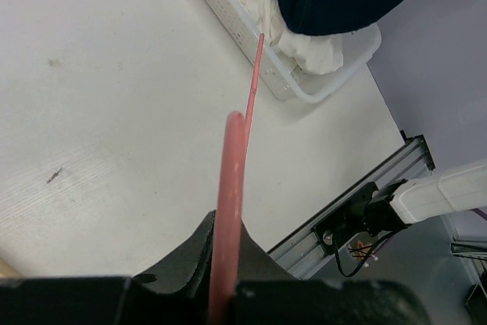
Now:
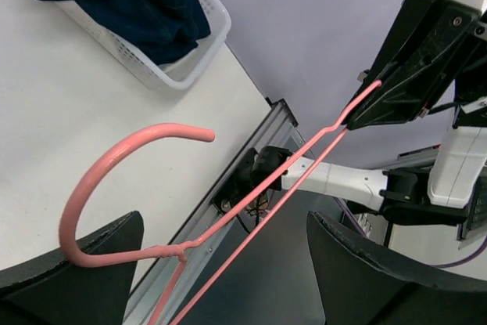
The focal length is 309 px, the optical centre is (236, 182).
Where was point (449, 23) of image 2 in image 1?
moved
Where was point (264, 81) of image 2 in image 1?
[403, 112]
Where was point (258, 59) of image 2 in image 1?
[402, 86]
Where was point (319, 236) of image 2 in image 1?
on the gripper
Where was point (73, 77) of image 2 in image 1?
[211, 77]
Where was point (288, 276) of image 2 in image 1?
out of view
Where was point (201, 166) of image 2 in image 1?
[311, 188]
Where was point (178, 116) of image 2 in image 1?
[300, 131]
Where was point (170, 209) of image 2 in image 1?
[269, 225]
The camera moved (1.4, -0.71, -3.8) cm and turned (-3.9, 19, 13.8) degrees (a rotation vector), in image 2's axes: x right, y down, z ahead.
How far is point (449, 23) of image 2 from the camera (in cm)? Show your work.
Match in image 1: it moved, so can't triangulate
Depth: about 24.3 cm
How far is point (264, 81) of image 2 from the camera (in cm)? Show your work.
Match in image 1: (403, 112)
Lens distortion: small
Without the rotation = (403, 112) rotated by (3.9, -19, -13.8) degrees = (269, 75)
Shift in y = 75 - 81 = -6 px, too small to triangulate
Depth: about 89.7 cm
